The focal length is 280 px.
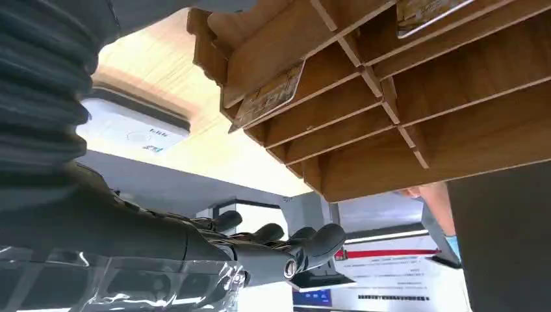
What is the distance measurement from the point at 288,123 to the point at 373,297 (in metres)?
6.742

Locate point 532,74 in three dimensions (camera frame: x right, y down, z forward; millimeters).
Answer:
(136, -44, 147)

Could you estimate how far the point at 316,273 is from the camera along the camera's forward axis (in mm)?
1437

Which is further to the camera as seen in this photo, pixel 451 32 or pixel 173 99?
pixel 173 99

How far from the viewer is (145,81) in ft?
1.007

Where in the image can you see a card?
[269, 96]

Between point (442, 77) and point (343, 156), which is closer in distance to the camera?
point (442, 77)

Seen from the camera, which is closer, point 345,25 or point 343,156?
point 345,25

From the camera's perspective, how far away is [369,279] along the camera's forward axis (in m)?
6.056

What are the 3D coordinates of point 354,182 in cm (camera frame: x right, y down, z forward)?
(7.0, 2.2, 25.3)

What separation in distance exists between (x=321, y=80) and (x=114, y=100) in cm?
24.1

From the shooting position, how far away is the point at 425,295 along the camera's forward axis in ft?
17.834

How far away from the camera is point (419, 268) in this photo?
5.616 m

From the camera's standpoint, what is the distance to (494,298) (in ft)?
0.722

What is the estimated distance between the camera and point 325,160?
0.281 meters

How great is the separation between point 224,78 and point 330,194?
0.461ft

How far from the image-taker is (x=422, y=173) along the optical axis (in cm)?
21.5
